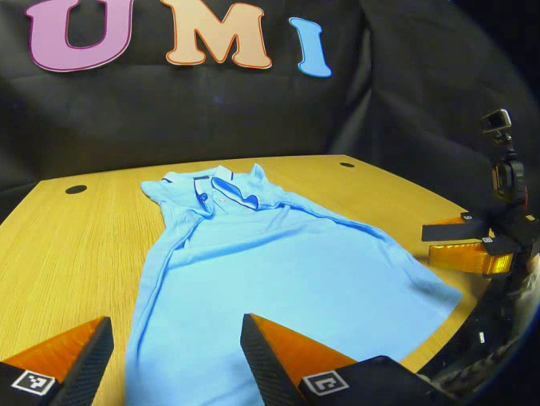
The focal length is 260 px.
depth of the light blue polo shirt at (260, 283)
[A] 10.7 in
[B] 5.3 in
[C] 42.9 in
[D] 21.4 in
A
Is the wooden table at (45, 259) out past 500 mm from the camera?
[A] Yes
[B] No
B
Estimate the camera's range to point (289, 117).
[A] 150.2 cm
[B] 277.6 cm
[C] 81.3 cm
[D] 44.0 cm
C
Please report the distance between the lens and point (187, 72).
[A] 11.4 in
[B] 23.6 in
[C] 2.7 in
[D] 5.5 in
B
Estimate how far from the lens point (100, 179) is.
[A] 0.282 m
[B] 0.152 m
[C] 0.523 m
C
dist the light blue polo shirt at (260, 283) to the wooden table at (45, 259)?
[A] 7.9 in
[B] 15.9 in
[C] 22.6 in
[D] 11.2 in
D
